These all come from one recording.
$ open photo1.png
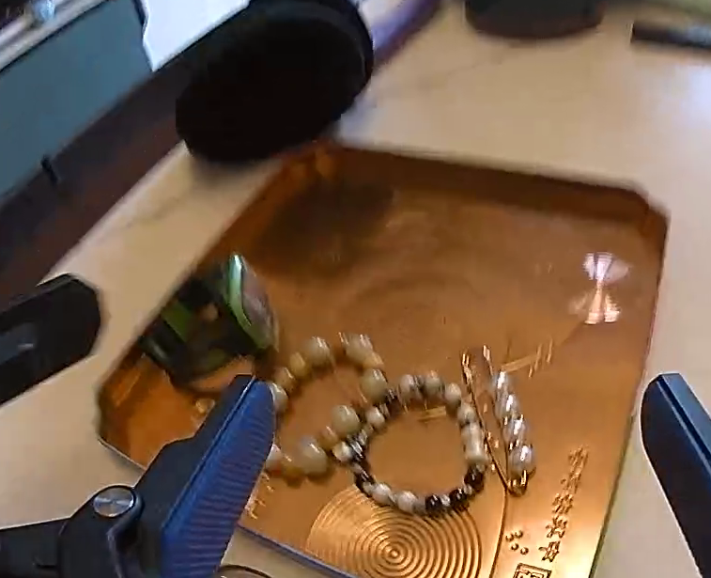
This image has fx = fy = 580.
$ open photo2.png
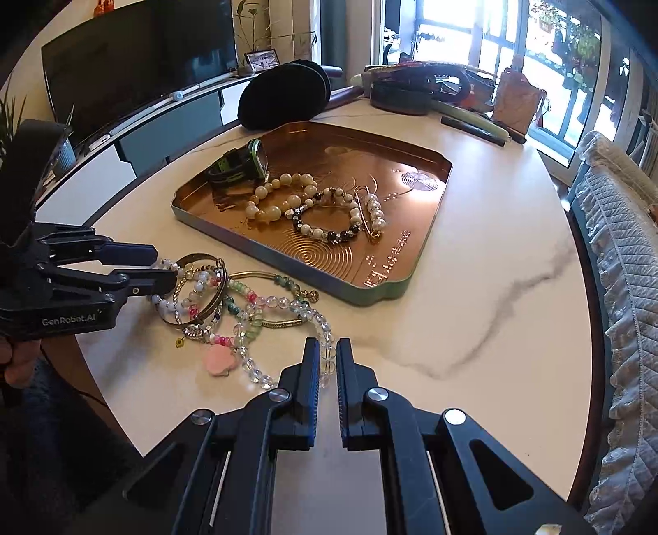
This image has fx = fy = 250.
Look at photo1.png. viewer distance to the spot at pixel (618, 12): 51cm
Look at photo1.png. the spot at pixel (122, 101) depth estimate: 138cm
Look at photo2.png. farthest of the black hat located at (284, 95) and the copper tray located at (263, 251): the black hat
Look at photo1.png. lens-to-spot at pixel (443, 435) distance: 25cm
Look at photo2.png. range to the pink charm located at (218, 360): 14cm
